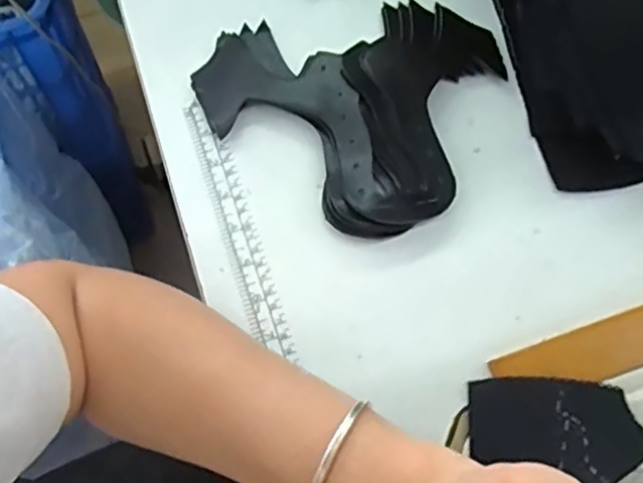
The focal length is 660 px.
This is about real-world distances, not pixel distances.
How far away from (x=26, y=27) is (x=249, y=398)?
24.43 inches

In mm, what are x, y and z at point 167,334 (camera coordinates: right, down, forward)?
(-78, 47, 337)

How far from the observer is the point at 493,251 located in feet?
1.420

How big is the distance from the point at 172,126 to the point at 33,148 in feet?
1.316

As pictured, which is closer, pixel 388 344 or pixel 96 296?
pixel 96 296

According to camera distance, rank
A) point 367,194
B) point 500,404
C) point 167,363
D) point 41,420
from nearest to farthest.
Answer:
point 41,420 < point 167,363 < point 500,404 < point 367,194

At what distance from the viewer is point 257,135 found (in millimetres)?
459

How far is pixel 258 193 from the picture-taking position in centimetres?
44.7

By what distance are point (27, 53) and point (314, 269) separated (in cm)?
55.2

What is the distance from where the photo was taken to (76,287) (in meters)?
0.341

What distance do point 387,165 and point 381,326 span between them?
4.21 inches

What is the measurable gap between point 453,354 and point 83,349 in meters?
0.213

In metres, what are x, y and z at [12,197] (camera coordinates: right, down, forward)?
(-0.300, -0.043, 0.642)

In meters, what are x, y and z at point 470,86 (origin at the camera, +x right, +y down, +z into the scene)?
(0.108, -0.112, 0.481)

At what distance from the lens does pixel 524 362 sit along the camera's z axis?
39.7 centimetres

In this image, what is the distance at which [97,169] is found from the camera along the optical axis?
1.068m

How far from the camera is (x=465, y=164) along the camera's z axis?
0.454 meters

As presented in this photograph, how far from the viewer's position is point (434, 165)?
44.1cm

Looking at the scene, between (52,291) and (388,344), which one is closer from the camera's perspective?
(52,291)

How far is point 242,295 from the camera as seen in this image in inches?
16.40

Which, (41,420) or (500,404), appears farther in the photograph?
(500,404)

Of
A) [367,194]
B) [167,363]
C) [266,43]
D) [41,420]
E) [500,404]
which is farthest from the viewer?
[266,43]

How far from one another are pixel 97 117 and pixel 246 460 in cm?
78.4
